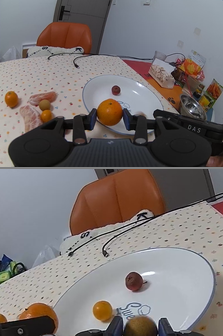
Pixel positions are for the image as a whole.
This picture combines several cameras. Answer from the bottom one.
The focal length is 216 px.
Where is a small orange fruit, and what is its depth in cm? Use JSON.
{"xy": [102, 310], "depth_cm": 25.5}
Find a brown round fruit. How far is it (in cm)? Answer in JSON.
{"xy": [140, 332], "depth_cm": 12.4}
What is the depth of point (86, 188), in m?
0.98
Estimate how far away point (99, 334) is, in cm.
9.9
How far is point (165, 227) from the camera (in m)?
0.49
